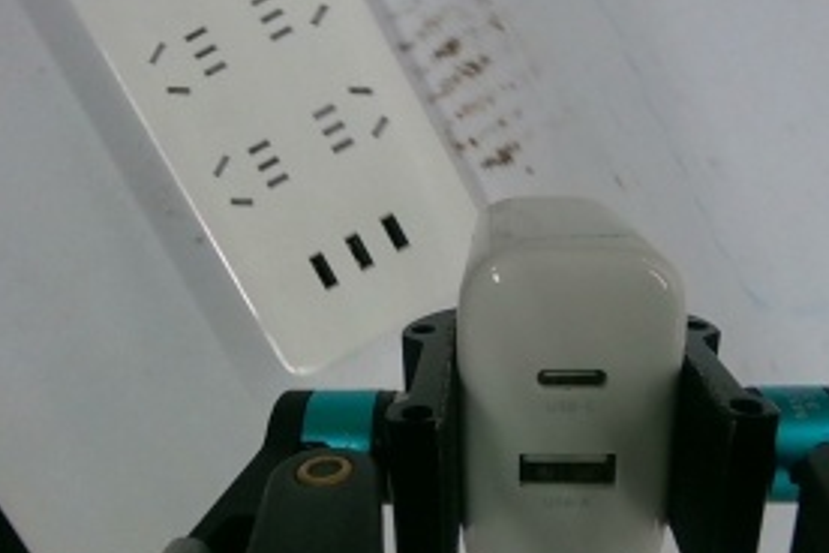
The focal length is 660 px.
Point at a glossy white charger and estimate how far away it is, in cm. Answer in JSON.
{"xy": [572, 422], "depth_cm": 9.1}
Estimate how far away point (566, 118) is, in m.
0.254
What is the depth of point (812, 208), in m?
0.265
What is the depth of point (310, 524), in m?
0.063
